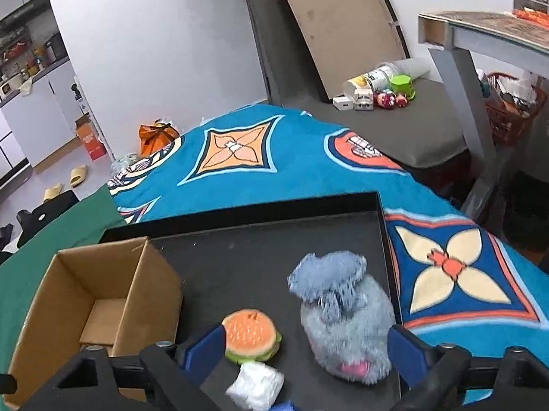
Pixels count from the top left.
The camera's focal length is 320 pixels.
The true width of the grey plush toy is 0.067 m.
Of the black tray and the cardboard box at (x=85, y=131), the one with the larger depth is the cardboard box.
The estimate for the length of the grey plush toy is 0.105 m.
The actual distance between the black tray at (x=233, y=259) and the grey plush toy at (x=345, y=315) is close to 0.178 m.
